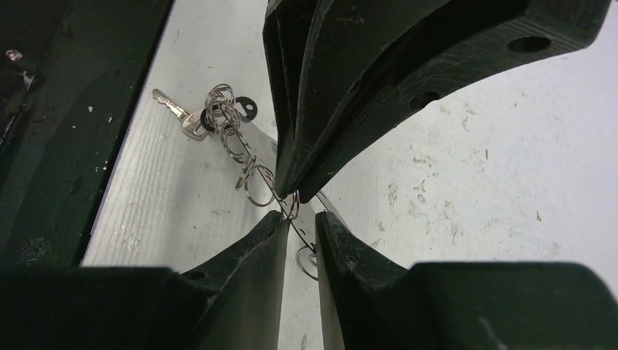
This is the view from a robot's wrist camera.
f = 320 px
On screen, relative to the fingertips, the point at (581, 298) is lower.
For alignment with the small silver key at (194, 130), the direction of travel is left.
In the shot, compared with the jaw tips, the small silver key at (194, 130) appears higher.
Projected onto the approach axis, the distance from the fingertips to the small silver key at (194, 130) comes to 4 in.
